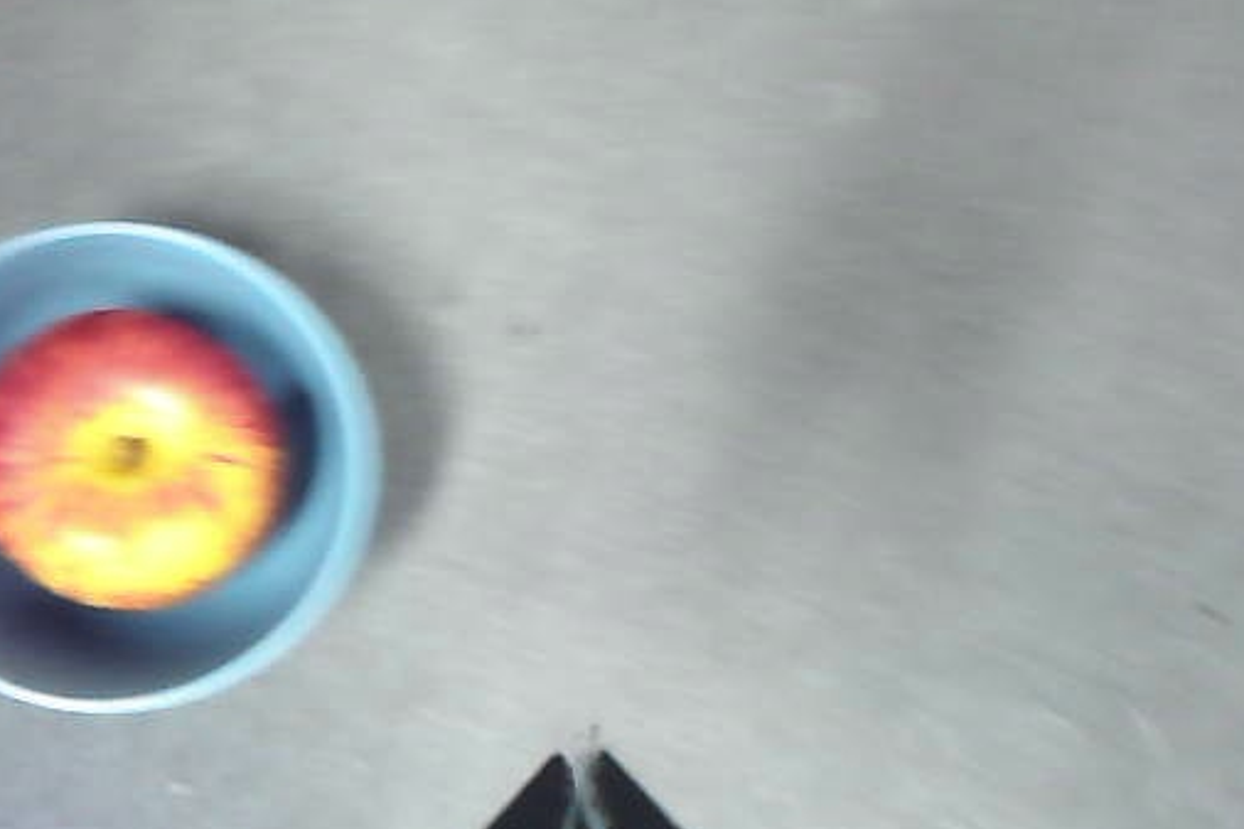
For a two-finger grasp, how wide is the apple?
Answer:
about 0.072 m
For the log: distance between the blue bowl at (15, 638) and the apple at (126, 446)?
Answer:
about 0.062 m
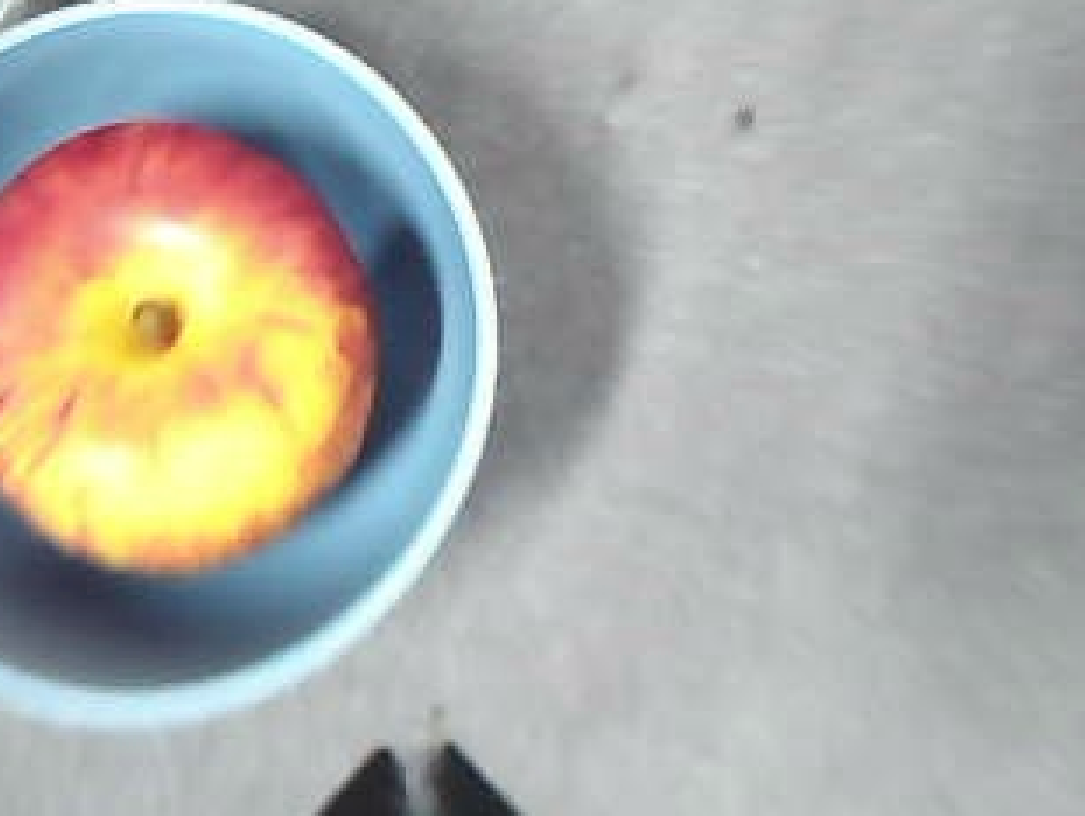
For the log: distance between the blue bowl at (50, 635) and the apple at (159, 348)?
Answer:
about 0.059 m
